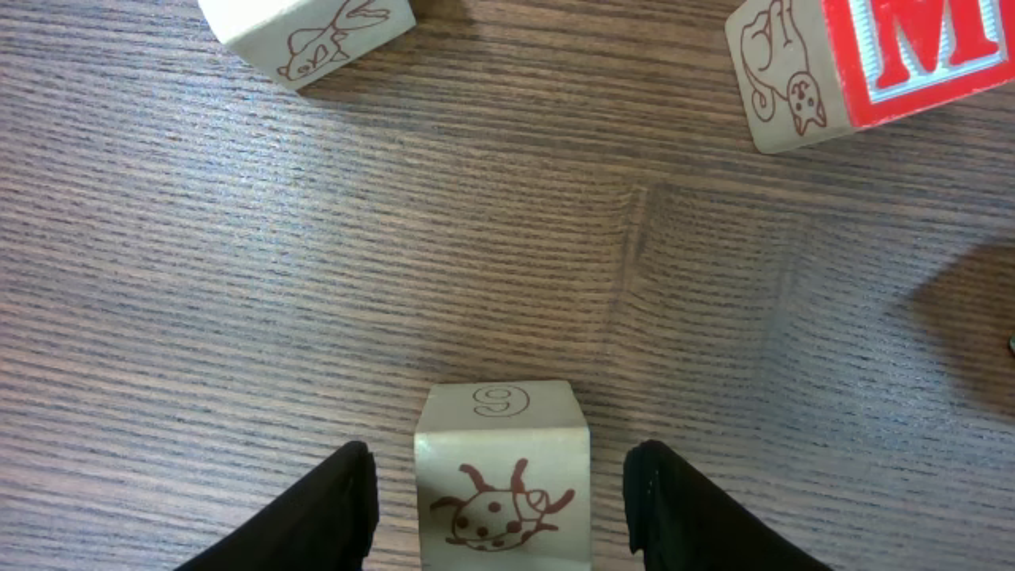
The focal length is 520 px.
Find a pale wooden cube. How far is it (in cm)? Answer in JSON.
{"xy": [501, 430], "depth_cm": 8.9}
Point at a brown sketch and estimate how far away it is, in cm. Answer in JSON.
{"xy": [495, 517], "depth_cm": 8.8}
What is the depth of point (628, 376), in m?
0.12
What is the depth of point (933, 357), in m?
0.12
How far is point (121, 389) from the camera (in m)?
0.12
